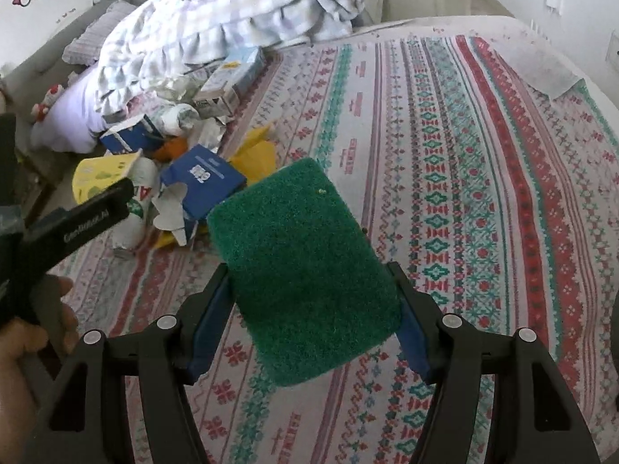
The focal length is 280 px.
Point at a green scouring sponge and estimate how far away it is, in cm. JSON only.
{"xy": [304, 266], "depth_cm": 9.9}
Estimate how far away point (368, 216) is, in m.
0.186
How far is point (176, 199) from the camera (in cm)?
20.3
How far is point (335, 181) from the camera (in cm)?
21.2
